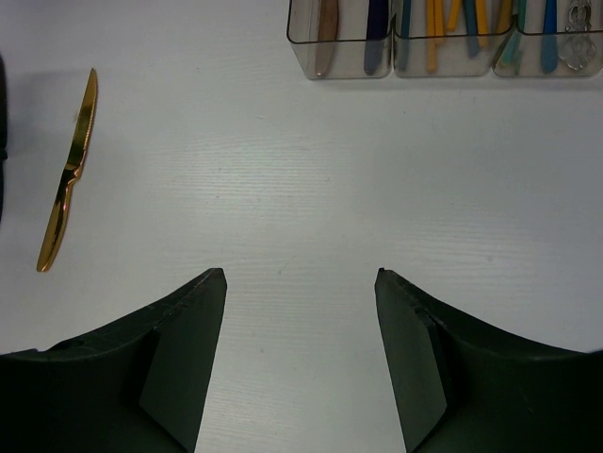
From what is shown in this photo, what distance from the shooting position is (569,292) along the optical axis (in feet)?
0.89

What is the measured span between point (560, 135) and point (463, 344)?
287 mm

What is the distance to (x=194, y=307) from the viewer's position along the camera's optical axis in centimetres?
11.0

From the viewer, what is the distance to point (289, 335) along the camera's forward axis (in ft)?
1.03

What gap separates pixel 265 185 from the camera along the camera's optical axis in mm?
332

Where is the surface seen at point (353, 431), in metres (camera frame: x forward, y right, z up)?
(0.295, 0.045, -0.165)

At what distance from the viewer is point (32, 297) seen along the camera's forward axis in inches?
14.85

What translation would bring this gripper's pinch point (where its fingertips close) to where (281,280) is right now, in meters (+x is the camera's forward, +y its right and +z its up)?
(0.172, -0.015, -0.027)

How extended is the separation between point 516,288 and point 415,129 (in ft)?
0.48

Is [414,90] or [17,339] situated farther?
[17,339]

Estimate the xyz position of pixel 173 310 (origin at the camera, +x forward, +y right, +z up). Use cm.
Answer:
(9.7, -3.3, -2.3)

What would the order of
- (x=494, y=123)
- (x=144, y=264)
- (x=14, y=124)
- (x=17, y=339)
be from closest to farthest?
(x=494, y=123) → (x=144, y=264) → (x=17, y=339) → (x=14, y=124)

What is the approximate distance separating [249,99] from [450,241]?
217 millimetres

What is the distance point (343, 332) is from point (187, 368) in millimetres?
217

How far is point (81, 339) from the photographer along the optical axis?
0.262 ft

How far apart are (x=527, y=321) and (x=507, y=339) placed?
0.24 meters

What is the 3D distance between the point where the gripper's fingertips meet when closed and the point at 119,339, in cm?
8.1

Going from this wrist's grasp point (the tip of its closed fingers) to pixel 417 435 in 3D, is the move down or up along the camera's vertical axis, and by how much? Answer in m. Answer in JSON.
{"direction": "down", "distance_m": 0.034}

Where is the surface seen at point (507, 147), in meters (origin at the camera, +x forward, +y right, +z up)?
(0.290, 0.165, 0.061)

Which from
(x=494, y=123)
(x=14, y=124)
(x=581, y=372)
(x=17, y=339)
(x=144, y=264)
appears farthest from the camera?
(x=14, y=124)

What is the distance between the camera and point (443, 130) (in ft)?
0.99

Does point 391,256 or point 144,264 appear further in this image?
point 144,264

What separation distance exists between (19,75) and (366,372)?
18.80 inches

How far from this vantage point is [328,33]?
0.33 meters

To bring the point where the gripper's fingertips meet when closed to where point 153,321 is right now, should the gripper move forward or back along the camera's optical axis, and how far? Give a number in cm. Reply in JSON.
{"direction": "back", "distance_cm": 5.9}

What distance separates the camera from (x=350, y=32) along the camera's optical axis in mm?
328

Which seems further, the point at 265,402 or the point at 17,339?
the point at 17,339
